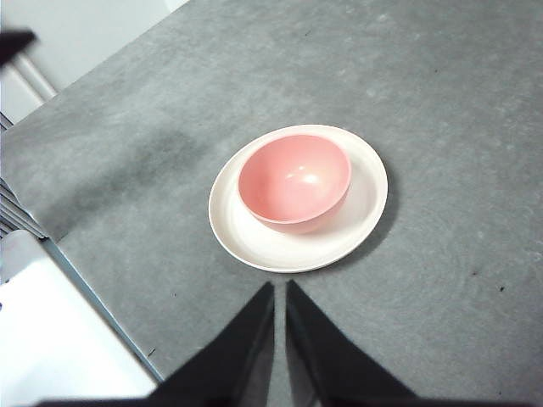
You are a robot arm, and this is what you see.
[request] Identify the one closer to the camera: the spot at 471,55 or the spot at 154,309.
[reply] the spot at 154,309
[request] What depth does the camera see the spot at 74,141 at? No need to be exact.
[reply] 0.62 m
[request] Is the spot at 401,52 less than 0.26 m out from the lens? Answer yes or no.
[reply] no
[request] Depth to the spot at 75,368, please. No need to be exact.
[reply] 0.39 m
[request] What's the depth of the spot at 374,345 in this frame? No need to be exact.
[reply] 0.33 m
